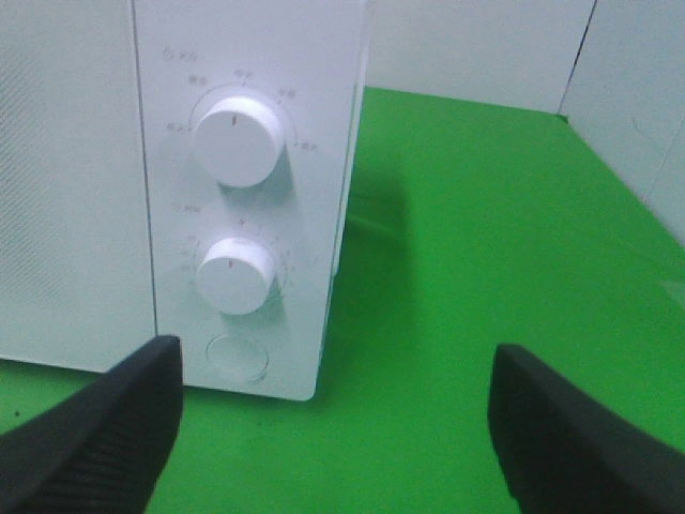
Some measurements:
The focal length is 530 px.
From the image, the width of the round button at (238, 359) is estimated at 1.4 inches.
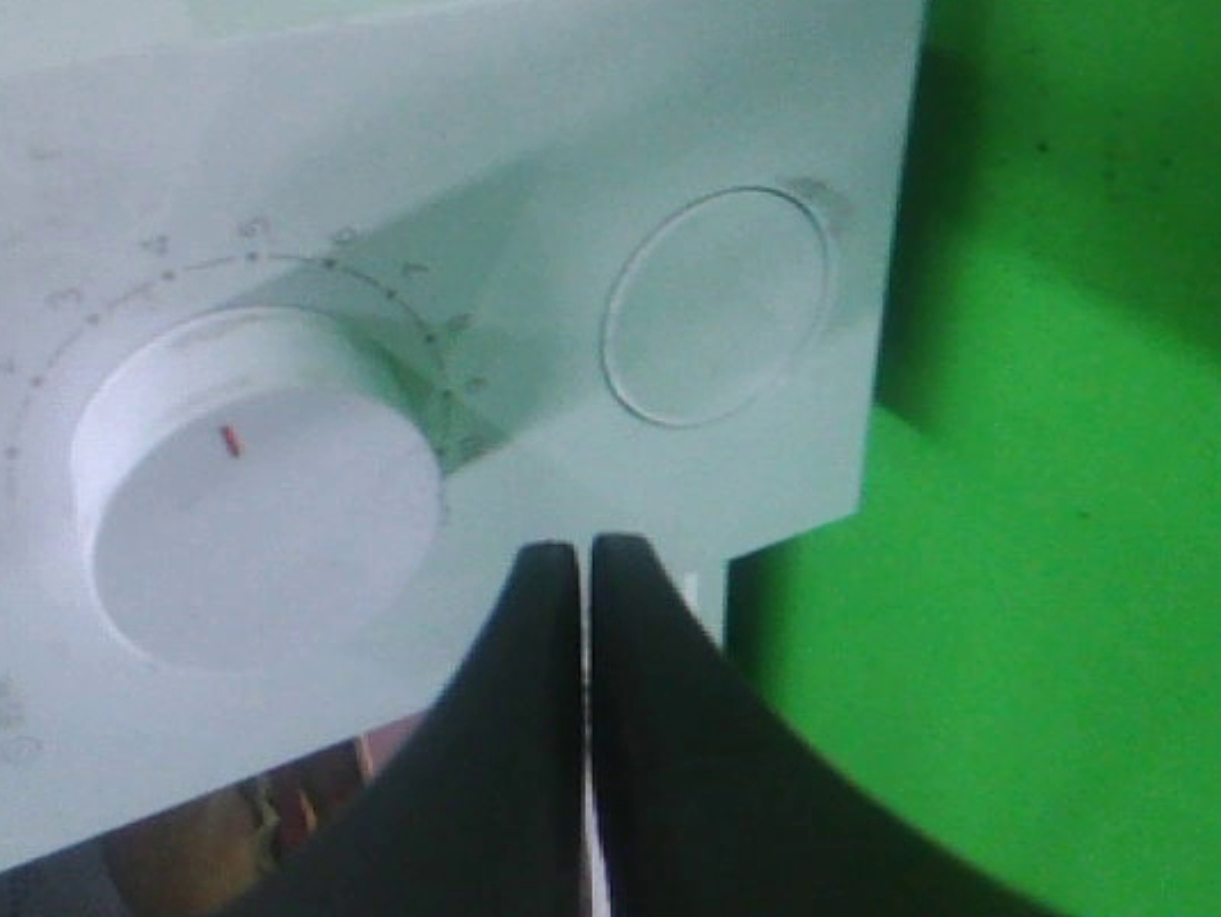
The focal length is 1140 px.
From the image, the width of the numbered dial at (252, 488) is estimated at 1.3 inches.
